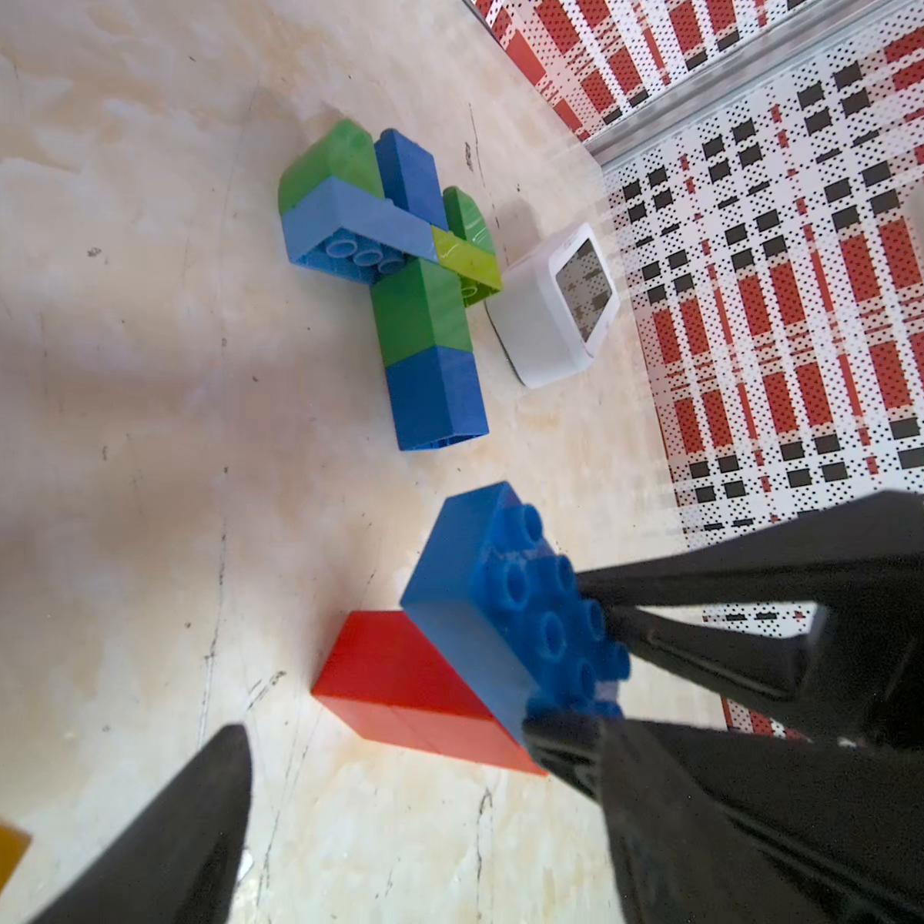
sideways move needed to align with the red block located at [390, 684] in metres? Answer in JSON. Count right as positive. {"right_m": -0.011}
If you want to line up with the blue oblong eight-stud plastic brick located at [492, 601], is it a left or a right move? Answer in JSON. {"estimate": "right"}
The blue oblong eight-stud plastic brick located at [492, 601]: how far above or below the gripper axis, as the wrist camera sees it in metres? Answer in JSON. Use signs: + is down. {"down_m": -0.014}
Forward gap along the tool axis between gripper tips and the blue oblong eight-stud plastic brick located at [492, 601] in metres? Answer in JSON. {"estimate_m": 0.022}
